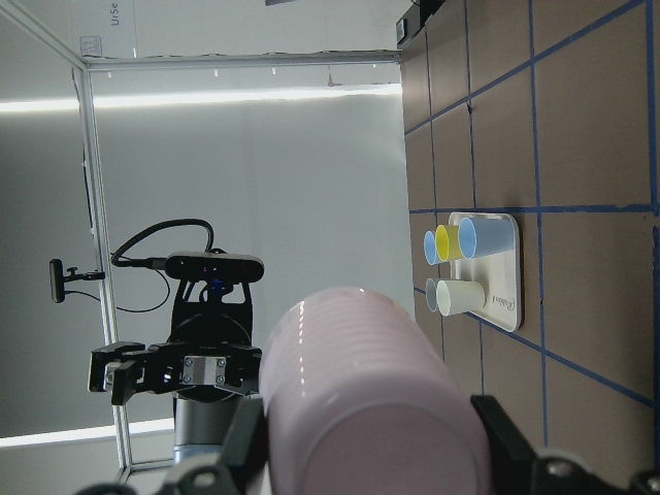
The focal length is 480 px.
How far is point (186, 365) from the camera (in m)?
0.35
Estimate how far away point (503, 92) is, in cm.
86.3
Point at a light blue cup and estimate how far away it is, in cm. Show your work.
Location: (482, 236)
Endpoints: (459, 238), (514, 238)
Span in the image = 514 − 459 = 55 px
True span ≈ 9.4 cm
Distance = focal length × true span ÷ span in the image = 480 × 9.4 ÷ 55 = 82.0 cm
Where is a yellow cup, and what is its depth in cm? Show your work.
Location: (448, 244)
Endpoints: (445, 225), (451, 260)
Span in the image = √((451 − 445)² + (260 − 225)²) = 36 px
True span ≈ 7.2 cm
Distance = focal length × true span ÷ span in the image = 480 × 7.2 ÷ 36 = 96.0 cm
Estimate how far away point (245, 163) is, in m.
2.19
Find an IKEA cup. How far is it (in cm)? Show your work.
Location: (459, 296)
Endpoints: (436, 298), (485, 298)
Span in the image = 485 − 436 = 49 px
True span ≈ 10.0 cm
Distance = focal length × true span ÷ span in the image = 480 × 10.0 ÷ 49 = 98.0 cm
